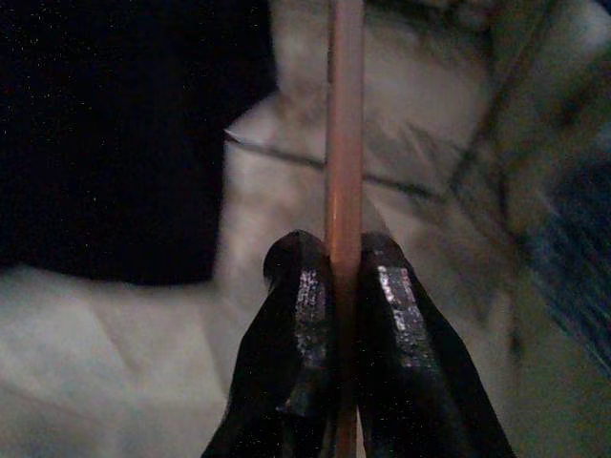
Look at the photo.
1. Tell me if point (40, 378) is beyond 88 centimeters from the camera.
no
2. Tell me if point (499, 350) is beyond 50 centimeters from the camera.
yes
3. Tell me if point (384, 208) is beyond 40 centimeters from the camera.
yes
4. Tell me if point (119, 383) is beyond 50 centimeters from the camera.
yes
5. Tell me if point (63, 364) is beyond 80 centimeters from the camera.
no
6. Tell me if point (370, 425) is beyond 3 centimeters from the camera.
yes
